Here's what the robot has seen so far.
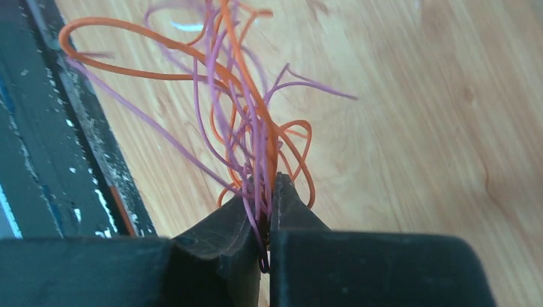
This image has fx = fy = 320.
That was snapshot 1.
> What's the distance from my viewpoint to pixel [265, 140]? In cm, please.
11.9
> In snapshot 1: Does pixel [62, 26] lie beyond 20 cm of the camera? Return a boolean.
true
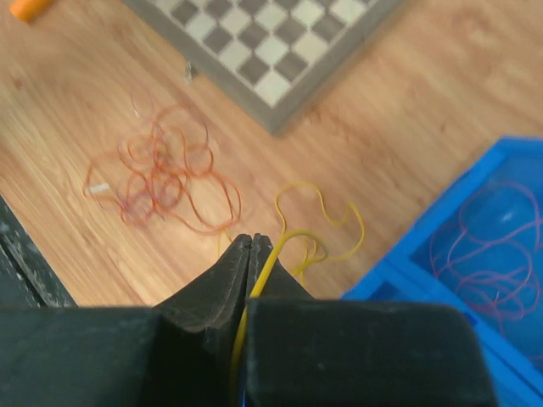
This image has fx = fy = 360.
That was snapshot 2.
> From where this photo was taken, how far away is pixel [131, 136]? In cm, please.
45.5
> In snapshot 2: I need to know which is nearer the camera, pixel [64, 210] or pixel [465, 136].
pixel [465, 136]
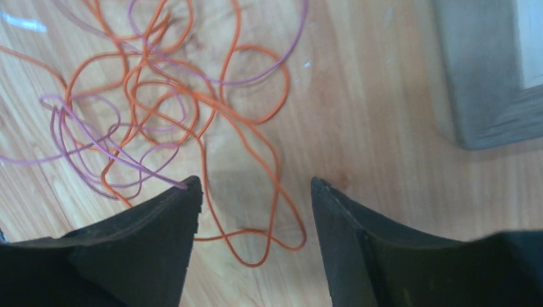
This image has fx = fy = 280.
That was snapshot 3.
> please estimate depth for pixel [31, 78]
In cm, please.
16.4
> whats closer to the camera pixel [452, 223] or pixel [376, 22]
pixel [376, 22]
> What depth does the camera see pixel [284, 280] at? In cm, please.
17.6
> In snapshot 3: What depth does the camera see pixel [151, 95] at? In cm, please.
15.2
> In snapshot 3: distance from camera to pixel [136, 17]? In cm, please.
14.0
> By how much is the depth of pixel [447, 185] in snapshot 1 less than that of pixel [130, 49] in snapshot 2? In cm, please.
27.4
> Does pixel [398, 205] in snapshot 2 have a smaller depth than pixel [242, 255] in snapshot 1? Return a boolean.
false
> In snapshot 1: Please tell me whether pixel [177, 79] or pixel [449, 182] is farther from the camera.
pixel [177, 79]
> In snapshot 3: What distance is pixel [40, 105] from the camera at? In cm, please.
16.9
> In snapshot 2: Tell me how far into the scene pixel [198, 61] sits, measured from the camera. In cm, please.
42.7
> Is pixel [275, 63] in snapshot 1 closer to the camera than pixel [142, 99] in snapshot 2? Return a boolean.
true
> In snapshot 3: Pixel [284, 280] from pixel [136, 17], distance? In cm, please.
17.4
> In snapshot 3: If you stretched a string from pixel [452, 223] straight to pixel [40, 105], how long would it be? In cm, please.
24.9
